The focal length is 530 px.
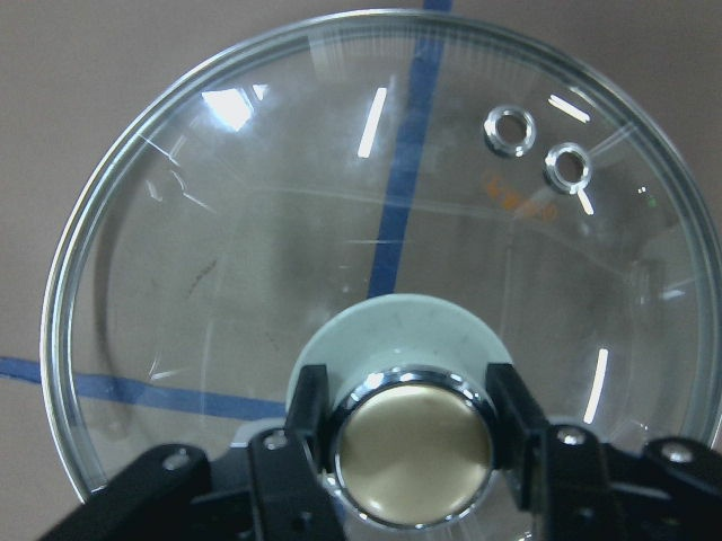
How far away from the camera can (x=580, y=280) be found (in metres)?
0.207

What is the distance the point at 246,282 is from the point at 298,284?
20 millimetres

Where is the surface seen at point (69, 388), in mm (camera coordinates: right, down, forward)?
(-110, 44, 193)

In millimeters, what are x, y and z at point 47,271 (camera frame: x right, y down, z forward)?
(-126, 1, 206)

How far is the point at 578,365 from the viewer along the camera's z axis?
21.5 centimetres

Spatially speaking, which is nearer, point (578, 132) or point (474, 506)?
point (474, 506)

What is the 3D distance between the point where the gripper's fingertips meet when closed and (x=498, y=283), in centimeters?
7.2

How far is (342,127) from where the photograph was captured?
0.616 feet

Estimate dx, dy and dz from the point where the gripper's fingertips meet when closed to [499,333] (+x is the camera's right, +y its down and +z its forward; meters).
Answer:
(0.040, -0.013, 0.053)

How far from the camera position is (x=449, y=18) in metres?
0.180

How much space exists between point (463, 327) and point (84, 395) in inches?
5.87

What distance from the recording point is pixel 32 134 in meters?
0.195

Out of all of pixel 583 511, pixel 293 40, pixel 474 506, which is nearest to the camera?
pixel 583 511

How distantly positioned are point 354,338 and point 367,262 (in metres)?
0.059

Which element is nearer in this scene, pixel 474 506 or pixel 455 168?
pixel 474 506

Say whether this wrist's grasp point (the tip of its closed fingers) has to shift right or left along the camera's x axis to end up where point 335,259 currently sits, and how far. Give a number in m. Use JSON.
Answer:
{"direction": "left", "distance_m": 0.025}

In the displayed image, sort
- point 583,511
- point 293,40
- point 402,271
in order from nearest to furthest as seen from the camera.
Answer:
1. point 583,511
2. point 293,40
3. point 402,271

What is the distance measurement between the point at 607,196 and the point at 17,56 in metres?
0.221

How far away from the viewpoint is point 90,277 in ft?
0.636

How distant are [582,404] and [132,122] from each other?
0.685 feet

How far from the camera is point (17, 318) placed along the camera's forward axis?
209 millimetres

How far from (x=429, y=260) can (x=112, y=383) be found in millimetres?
134

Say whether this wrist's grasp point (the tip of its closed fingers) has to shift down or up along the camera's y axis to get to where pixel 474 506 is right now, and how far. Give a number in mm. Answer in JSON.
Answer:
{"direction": "down", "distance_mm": 22}

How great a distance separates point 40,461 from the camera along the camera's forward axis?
22.2cm

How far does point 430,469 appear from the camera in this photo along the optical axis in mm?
129

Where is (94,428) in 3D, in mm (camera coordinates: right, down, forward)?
(-108, 63, 207)
